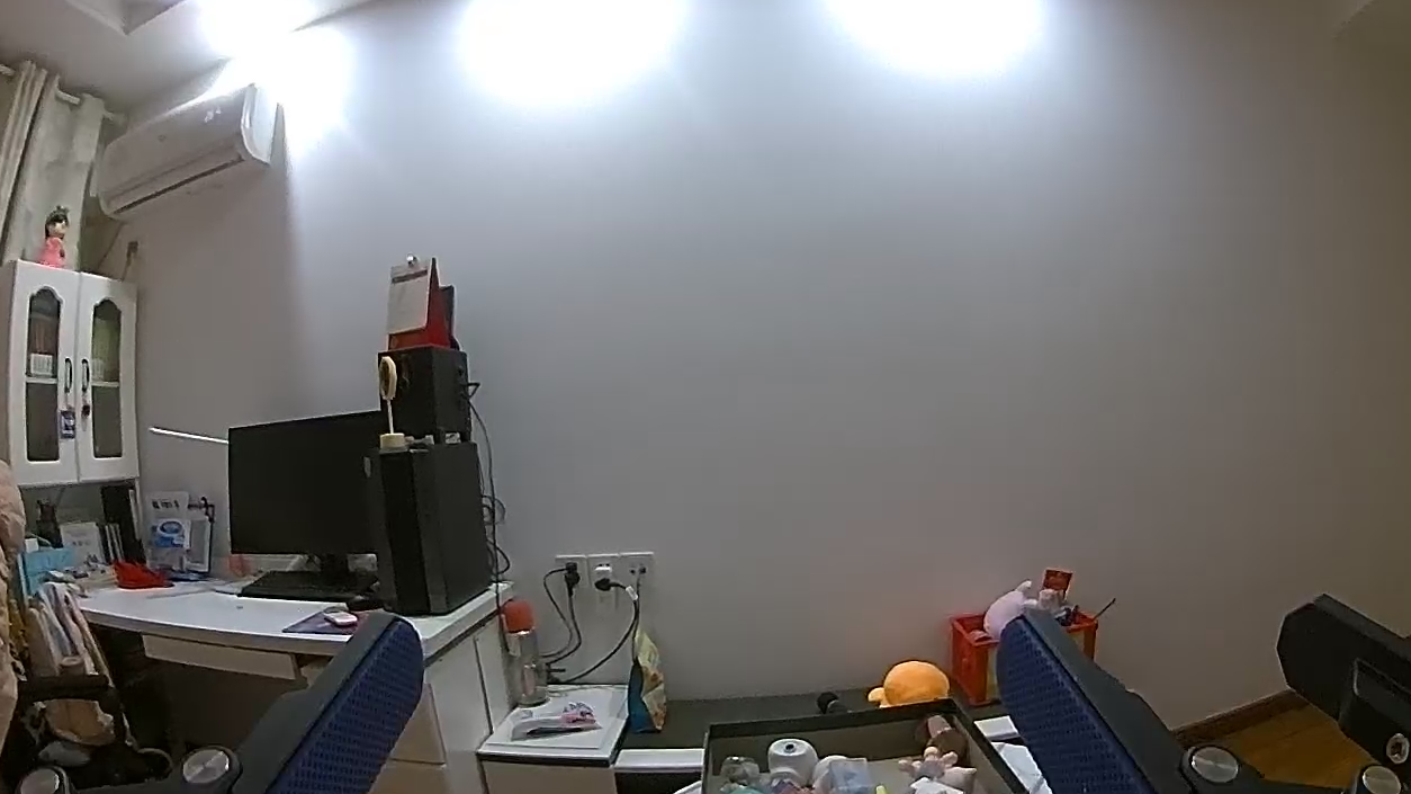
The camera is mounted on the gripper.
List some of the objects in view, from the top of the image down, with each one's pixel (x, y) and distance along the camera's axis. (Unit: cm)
1. white air conditioner: [209, 136], 166.5 cm
2. black speaker: [432, 398], 144.6 cm
3. black computer monitor: [297, 485], 158.3 cm
4. black computer tower: [434, 555], 140.1 cm
5. black keyboard: [294, 585], 155.6 cm
6. red plastic basket: [972, 657], 143.2 cm
7. orange plush toy: [906, 683], 135.8 cm

